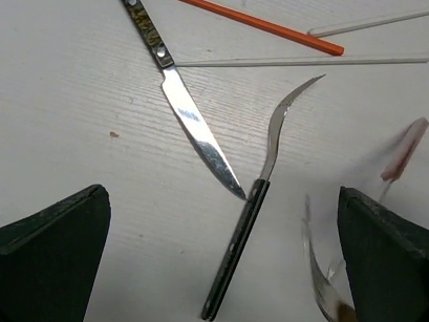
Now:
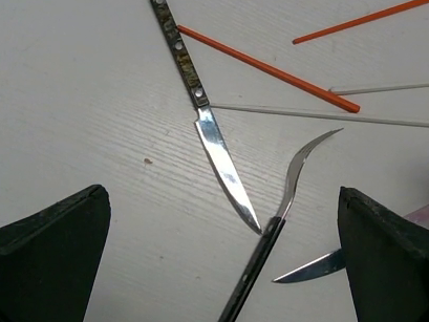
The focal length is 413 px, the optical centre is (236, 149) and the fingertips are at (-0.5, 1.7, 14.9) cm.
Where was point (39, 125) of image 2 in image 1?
out of view
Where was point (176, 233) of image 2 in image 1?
[154, 208]
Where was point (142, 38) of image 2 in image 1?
out of view
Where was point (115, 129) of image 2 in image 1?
[74, 103]
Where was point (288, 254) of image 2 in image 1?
[275, 215]
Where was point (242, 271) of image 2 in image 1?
[229, 241]
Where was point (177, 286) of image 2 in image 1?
[161, 264]
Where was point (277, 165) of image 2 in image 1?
[256, 122]
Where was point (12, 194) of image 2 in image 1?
out of view
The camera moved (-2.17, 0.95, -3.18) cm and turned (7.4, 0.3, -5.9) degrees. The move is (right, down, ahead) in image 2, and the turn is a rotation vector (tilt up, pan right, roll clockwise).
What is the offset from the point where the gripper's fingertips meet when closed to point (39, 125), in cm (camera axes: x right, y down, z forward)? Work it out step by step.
Match in image 1: out of view, so can't triangulate
Depth ≈ 33.0 cm
Right of the camera ≈ -15.9 cm
Down from the camera ≈ -2.0 cm
Offset = (right, down, depth) − fingertips = (-15.9, -2.0, 33.0) − (-0.5, 1.7, 14.9) = (-15.4, -3.7, 18.1) cm
Between the fingers? no
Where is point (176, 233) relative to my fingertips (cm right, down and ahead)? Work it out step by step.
Match in image 1: (154, 208)
Lens distortion: small
Corrected for the turn = (154, 208) rotated by (-7.4, -0.3, 5.9) degrees = (141, 255)
Parallax in x = 141 − 176 = -35 px
Pixels from centre = 141 − 236 = -95 px
Depth = (focal length × move right − pixels from centre × move ahead) ÷ parallax = (413 × (-2.17) − (-95) × (-3.18)) ÷ (-35) = (-896.21 − 302.1) ÷ (-35) = -1198.31 ÷ (-35) = 34.2 cm
Right of the camera = (x − centre x) × depth ÷ focal length = (176 − 236) × 34.2 ÷ 413 = -5.0 cm
Down from the camera = (y − centre y) × depth ÷ focal length = (233 − 149) × 34.2 ÷ 413 = 7.0 cm
Offset = (right, down, depth) − fingertips = (-5.0, 7.0, 34.2) − (-0.5, 1.7, 14.9) = (-4.5, 5.3, 19.3) cm
Between the fingers? no
